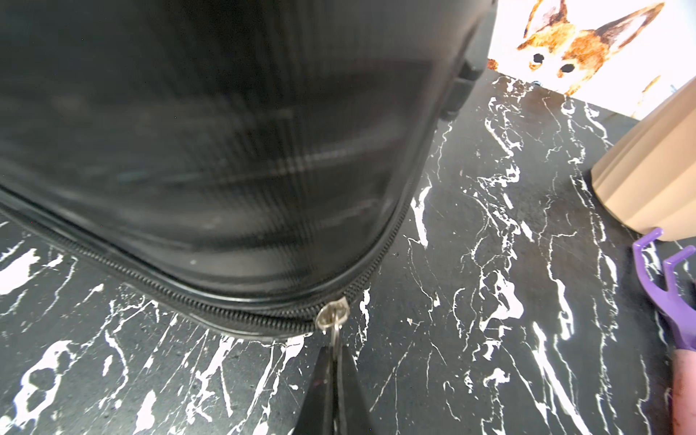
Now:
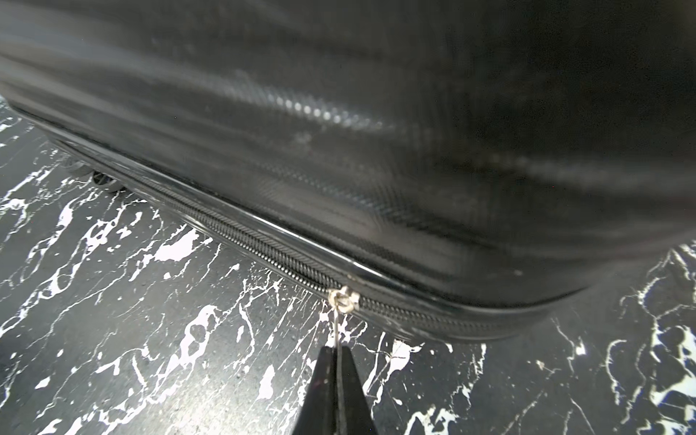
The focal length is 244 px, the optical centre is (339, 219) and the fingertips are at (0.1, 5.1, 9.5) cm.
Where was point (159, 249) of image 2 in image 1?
out of view
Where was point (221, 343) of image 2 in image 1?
[80, 383]
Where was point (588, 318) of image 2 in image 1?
[441, 276]
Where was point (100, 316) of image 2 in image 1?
out of view
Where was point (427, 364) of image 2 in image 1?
[320, 344]
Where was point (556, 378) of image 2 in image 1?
[421, 329]
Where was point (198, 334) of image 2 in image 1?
[43, 381]
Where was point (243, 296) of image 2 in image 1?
[111, 320]
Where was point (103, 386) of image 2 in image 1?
out of view
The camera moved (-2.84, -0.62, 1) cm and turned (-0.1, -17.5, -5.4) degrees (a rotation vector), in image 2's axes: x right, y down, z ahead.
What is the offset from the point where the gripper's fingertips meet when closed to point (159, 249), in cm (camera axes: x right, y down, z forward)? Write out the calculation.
Same point in image 1: out of view, so can't triangulate
Depth ≈ 23.6 cm
Right of the camera ≈ -17.4 cm
Down from the camera ≈ 2.7 cm
Offset = (right, down, depth) − fingertips = (-17.4, 2.7, 23.6) − (0.1, 5.1, 9.5) = (-17.5, -2.4, 14.1) cm
Would closing now pinch that exact spot? no
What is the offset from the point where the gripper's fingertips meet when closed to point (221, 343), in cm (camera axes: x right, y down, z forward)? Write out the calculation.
Same point in image 1: (80, 383)
Lens distortion: small
Corrected for the turn = (80, 383) rotated by (0.1, 17.5, 5.4) degrees = (193, 330)
Parallax in x = 193 − 221 = -28 px
Pixels from centre = 193 − 339 = -146 px
Depth = (focal length × move right − pixels from centre × move ahead) / parallax = (244 × (-2.84) − (-146) × 1) / (-28) = (-692.96 − (-146)) / (-28) = -546.96 / (-28) = 19.5 cm
Right of the camera ≈ -9.4 cm
Down from the camera ≈ 9.2 cm
Offset = (right, down, depth) − fingertips = (-9.4, 9.2, 19.5) − (0.1, 5.1, 9.5) = (-9.5, 4.1, 10.0) cm
Would closing now pinch that exact spot? no
